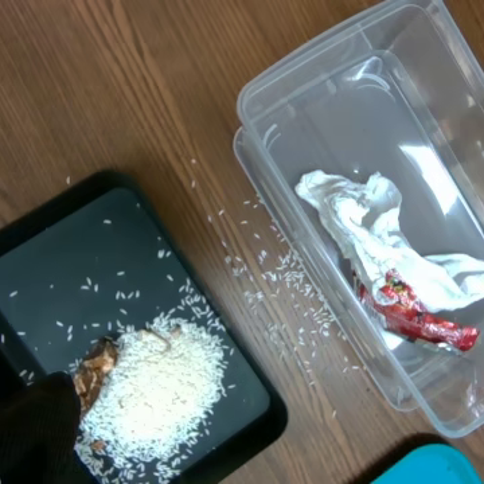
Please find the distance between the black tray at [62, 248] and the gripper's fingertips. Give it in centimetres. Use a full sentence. The distance from the fingertips to the black tray is 34.5 cm.
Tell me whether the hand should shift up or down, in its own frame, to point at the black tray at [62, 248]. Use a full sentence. In the end effector's frame, the vertical direction toward the black tray at [62, 248] is down.
